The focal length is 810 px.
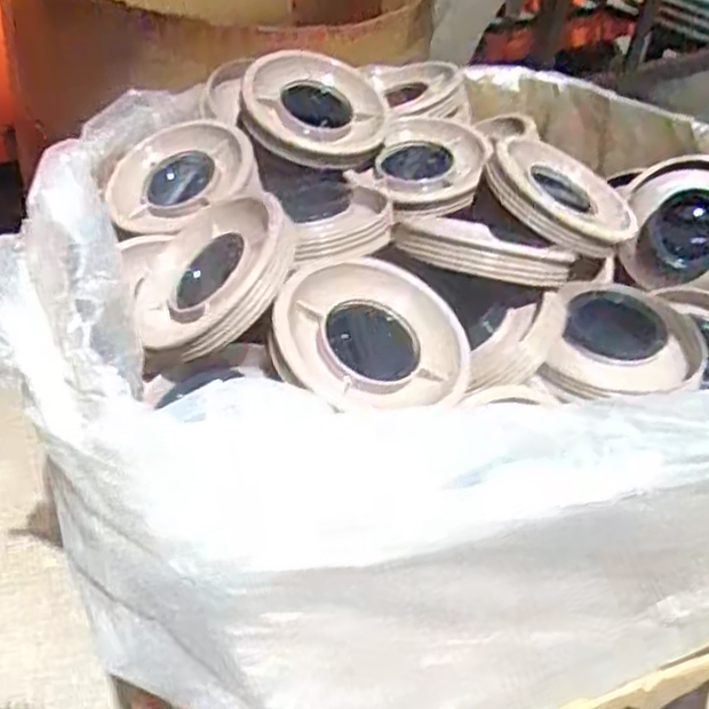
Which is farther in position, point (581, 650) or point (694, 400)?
point (581, 650)

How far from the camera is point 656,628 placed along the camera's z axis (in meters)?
0.489

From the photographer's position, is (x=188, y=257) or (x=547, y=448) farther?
(x=188, y=257)

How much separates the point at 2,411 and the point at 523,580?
3.349 ft

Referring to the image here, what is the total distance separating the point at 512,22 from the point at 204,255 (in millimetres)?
1610

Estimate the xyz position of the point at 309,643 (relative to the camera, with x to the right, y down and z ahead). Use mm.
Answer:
(-22, 142, 395)

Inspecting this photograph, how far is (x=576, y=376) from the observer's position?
1.834ft

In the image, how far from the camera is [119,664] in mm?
444

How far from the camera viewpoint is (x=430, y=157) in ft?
2.396

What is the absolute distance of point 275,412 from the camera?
1.261ft

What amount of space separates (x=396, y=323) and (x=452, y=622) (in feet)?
0.624

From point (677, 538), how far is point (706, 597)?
0.085m

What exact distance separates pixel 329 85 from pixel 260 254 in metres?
0.277

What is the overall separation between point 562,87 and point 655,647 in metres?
0.587

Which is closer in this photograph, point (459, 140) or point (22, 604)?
point (459, 140)

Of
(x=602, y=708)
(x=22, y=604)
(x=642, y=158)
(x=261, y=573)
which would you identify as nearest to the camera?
(x=261, y=573)

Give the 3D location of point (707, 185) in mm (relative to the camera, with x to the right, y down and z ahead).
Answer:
(312, -149, 737)

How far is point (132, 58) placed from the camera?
104.9 cm

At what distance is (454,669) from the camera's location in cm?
43.3

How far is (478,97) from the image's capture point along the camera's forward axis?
0.865 meters

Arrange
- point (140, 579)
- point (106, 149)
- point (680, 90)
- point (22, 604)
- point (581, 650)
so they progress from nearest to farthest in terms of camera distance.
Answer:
point (140, 579)
point (581, 650)
point (106, 149)
point (22, 604)
point (680, 90)

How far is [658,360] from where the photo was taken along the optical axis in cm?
56.1

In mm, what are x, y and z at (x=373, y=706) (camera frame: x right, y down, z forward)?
(10, 186, 425)
